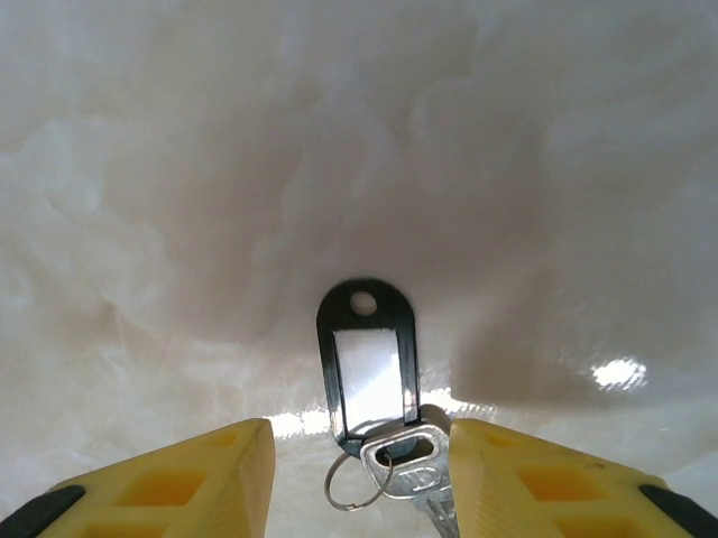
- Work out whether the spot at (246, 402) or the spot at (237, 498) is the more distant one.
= spot at (246, 402)
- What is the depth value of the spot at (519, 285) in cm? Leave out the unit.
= 9.0
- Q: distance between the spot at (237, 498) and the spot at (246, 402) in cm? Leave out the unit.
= 4.7
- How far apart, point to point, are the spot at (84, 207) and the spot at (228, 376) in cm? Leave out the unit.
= 5.4
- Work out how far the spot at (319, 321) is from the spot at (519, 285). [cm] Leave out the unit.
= 4.5
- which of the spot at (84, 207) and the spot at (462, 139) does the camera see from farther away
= spot at (84, 207)
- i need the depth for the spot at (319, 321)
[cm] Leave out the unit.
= 10.2
